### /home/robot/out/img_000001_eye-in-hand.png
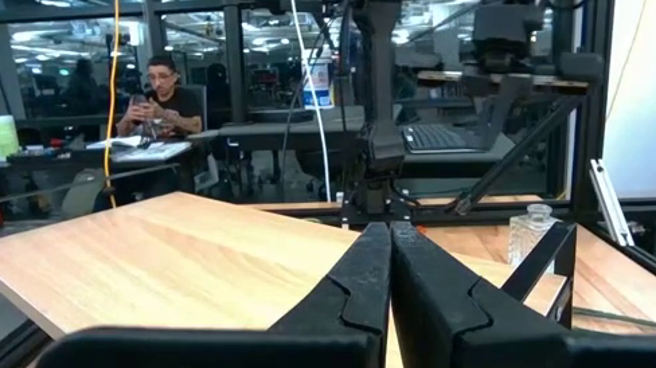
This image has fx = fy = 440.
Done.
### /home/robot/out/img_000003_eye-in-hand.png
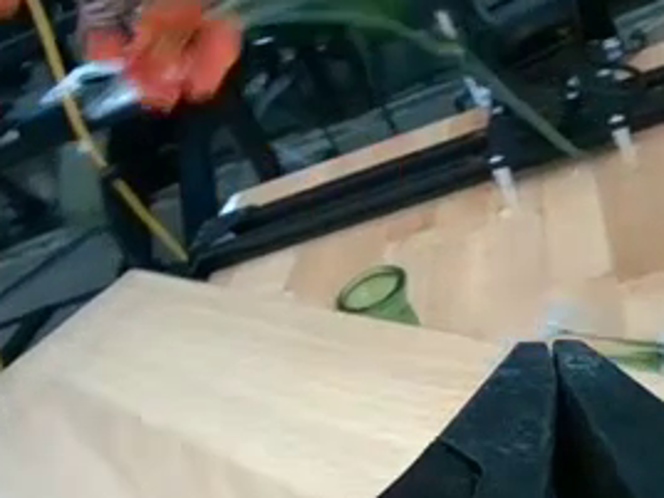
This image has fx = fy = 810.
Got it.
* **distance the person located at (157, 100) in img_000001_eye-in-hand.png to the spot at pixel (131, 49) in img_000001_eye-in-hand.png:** 31 inches.
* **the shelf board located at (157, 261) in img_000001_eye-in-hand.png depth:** 12 inches.
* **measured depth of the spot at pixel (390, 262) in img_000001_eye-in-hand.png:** 4 inches.
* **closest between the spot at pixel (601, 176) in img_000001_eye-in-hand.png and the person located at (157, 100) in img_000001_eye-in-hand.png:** The spot at pixel (601, 176) in img_000001_eye-in-hand.png.
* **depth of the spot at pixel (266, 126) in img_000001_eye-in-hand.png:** 48 inches.
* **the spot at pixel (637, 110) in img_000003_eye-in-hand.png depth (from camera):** 26 inches.
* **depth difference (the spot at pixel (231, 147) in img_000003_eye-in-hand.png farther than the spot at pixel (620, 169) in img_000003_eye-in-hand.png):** 77 inches.
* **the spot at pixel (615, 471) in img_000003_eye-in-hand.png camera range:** 3 inches.
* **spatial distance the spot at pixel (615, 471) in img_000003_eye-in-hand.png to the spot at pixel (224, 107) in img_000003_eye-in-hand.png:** 99 inches.
